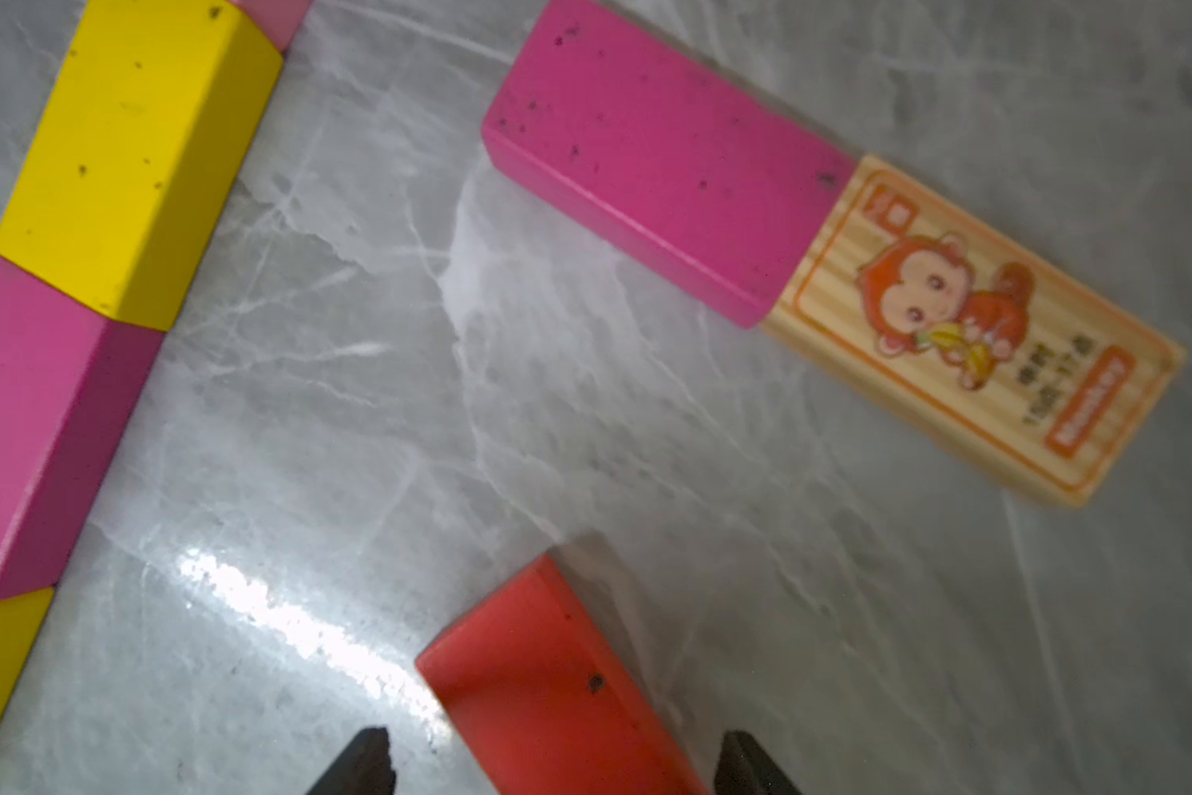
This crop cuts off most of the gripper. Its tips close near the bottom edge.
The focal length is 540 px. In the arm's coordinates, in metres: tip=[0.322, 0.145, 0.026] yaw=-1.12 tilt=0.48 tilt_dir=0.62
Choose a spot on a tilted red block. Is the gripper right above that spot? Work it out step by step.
Tilted red block: pixel (564, 706)
Spot straight below the gripper: (557, 761)
Gap right in the image: about 0.001 m
Gap up in the image: about 0.009 m
Image right, in the arm's axes = (cos(yaw), sin(yaw)) = (cos(-1.12), sin(-1.12)) = (0.436, -0.900)
Image up, in the arm's axes = (-sin(yaw), cos(yaw)) = (0.900, 0.436)
Move = gap right * image right + gap up * image up = 0.001 * (0.436, -0.900) + 0.009 * (0.900, 0.436) = (0.009, 0.003) m
Target = tip + move = (0.322, 0.145) + (0.009, 0.003) = (0.331, 0.148) m
Length of the move = sqrt(0.009^2 + 0.003^2) = 0.009 m
Lined up (within 0.02 m)? 0.009 < 0.02, so yes
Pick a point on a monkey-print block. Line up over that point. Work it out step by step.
Monkey-print block: pixel (972, 326)
Spot straight below the gripper: (557, 761)
Gap right in the image: about 0.069 m
Gap up in the image: about 0.071 m
Image right, in the arm's axes = (cos(yaw), sin(yaw)) = (cos(-1.12), sin(-1.12)) = (0.436, -0.900)
Image up, in the arm's axes = (-sin(yaw), cos(yaw)) = (0.900, 0.436)
Move = gap right * image right + gap up * image up = 0.069 * (0.436, -0.900) + 0.071 * (0.900, 0.436) = (0.094, -0.031) m
Target = tip + move = (0.322, 0.145) + (0.094, -0.031) = (0.416, 0.114) m
Length of the move = sqrt(0.094^2 + (-0.031)^2) = 0.099 m
Lined up to begin with (within 0.02 m)? 0.099 >= 0.02, so no
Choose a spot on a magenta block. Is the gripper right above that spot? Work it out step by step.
Magenta block: pixel (657, 153)
Spot straight below the gripper: (557, 761)
Gap right in the image: about 0.016 m
Gap up in the image: about 0.100 m
Image right, in the arm's axes = (cos(yaw), sin(yaw)) = (cos(-1.12), sin(-1.12)) = (0.436, -0.900)
Image up, in the arm's axes = (-sin(yaw), cos(yaw)) = (0.900, 0.436)
Move = gap right * image right + gap up * image up = 0.016 * (0.436, -0.900) + 0.100 * (0.900, 0.436) = (0.097, 0.029) m
Target = tip + move = (0.322, 0.145) + (0.097, 0.029) = (0.419, 0.174) m
Length of the move = sqrt(0.097^2 + 0.029^2) = 0.101 m
Lined up (within 0.02 m)? 0.101 >= 0.02, so no
